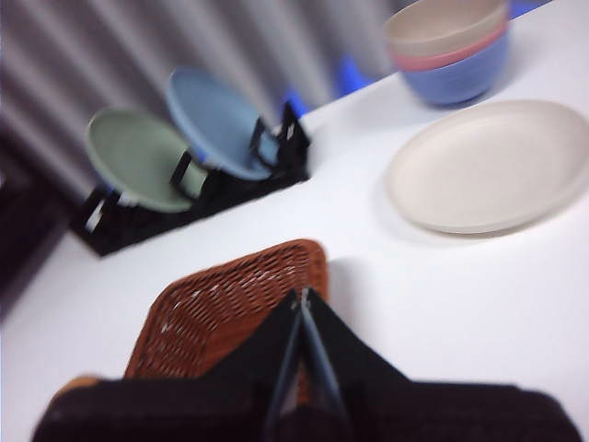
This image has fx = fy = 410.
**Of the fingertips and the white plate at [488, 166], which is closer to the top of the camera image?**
The white plate at [488, 166] is closer to the top edge than the fingertips.

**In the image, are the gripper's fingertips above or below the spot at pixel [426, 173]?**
In the image, the gripper's fingertips are below the spot at pixel [426, 173].

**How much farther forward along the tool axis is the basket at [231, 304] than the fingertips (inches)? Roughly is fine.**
Approx. 11in.

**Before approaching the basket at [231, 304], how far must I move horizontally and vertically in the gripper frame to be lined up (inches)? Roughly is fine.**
Go 3in left and 7in down.

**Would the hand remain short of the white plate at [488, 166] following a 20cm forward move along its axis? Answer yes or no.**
yes

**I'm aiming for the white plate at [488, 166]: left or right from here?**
Right, no doubt.

